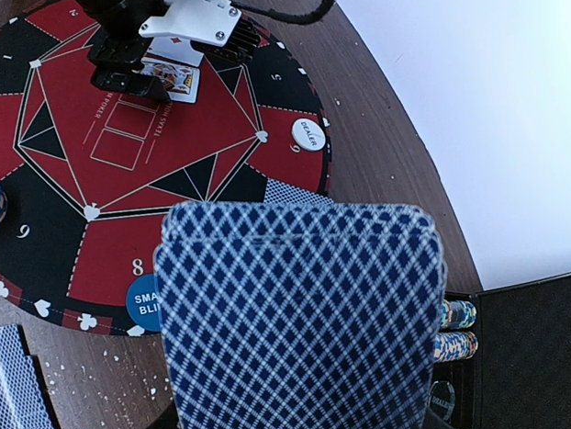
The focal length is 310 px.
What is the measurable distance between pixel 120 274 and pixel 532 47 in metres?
0.608

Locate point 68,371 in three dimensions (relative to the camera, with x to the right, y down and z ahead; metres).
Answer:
(-0.174, 0.126, 0.185)

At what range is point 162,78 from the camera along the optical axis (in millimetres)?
312

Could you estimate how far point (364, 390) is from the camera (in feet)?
0.191

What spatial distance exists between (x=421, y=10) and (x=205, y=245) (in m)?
0.625

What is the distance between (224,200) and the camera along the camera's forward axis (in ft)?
0.986

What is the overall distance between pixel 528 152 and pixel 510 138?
0.037 metres

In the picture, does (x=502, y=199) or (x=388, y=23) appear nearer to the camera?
(x=502, y=199)

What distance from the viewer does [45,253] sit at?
0.675 ft

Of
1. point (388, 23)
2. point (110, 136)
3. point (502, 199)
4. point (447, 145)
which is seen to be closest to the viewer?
point (110, 136)

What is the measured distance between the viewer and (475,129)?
445 mm

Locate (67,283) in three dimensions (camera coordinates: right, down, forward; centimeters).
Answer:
(-17.9, 5.7, 20.8)

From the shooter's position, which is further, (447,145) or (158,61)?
(447,145)

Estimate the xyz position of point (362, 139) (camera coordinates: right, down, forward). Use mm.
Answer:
(112, -110, 438)

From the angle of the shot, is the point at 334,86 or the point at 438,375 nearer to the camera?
the point at 438,375

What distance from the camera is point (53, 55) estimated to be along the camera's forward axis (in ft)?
0.845

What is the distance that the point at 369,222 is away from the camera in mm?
59

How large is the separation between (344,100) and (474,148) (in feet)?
0.779

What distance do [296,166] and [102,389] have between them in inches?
11.90

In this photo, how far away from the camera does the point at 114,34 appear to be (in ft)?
0.663

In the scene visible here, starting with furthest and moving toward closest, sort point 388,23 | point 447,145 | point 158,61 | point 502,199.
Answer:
point 388,23 > point 447,145 > point 502,199 > point 158,61

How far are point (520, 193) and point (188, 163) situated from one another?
1.585 ft

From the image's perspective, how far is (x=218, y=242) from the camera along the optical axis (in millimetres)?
57
